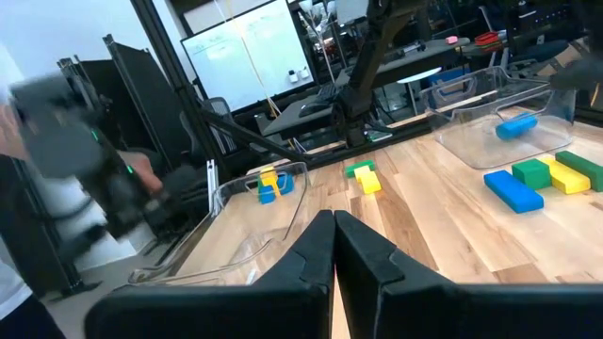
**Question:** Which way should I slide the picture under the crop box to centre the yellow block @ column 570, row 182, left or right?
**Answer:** left

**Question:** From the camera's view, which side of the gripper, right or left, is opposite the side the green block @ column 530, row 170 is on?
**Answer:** left

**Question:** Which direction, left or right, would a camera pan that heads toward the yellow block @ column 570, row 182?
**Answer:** right

